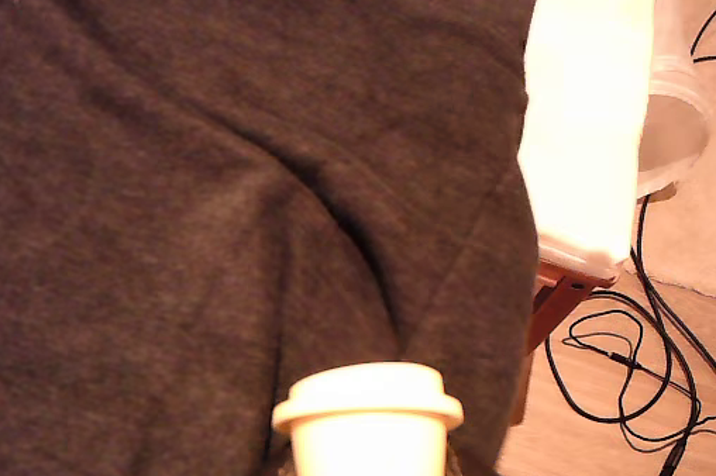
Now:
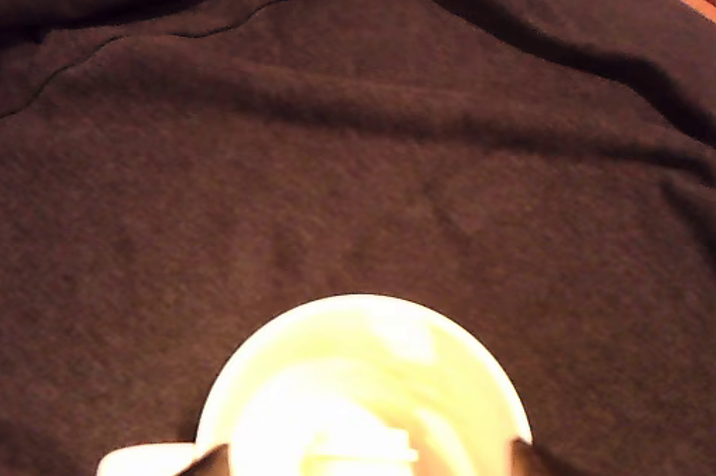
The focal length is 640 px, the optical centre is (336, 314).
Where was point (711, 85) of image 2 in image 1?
out of view
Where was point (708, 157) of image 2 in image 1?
out of view
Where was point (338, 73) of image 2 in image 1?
out of view
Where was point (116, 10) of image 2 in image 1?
out of view
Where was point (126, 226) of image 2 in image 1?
out of view
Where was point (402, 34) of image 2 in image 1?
out of view
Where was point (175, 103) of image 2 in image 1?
out of view
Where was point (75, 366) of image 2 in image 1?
out of view
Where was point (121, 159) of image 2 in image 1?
out of view
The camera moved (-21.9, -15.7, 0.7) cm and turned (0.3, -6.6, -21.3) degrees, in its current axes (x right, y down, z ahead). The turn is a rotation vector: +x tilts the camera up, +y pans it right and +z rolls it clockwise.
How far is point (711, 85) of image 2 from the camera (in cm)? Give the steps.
In image 1: out of view, so can't triangulate
Estimated depth: about 30.1 cm
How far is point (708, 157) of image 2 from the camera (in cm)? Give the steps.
In image 1: out of view, so can't triangulate
Estimated depth: about 28.6 cm
